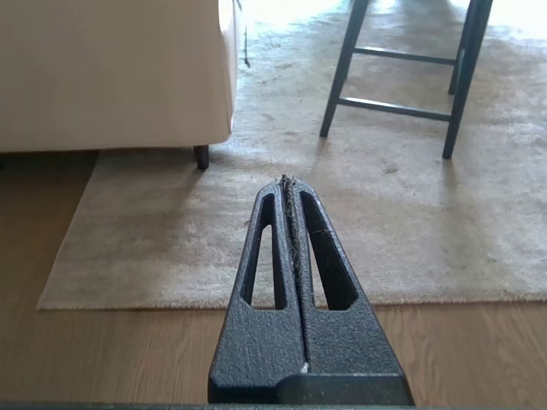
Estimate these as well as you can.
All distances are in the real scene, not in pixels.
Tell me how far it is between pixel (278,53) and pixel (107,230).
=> roughly 102.7 centimeters
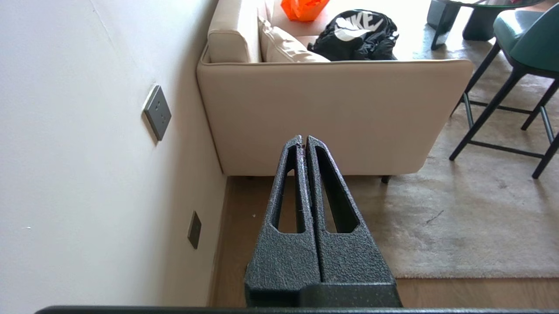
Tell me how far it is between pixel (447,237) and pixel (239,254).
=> roughly 85.4 centimeters
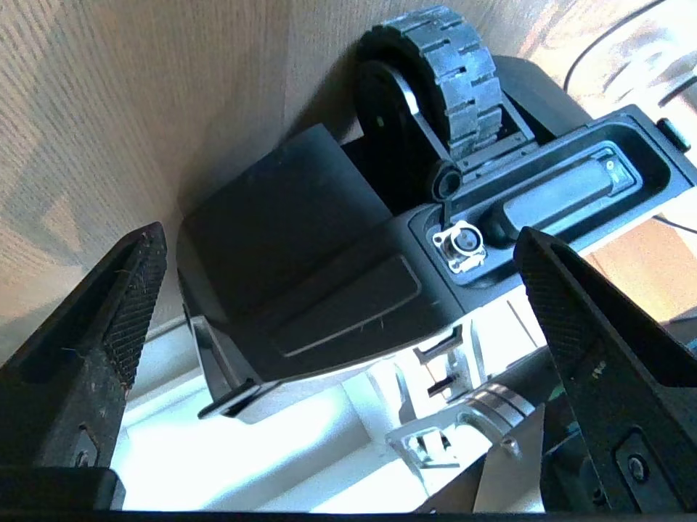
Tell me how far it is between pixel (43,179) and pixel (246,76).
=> roughly 17.6 centimeters
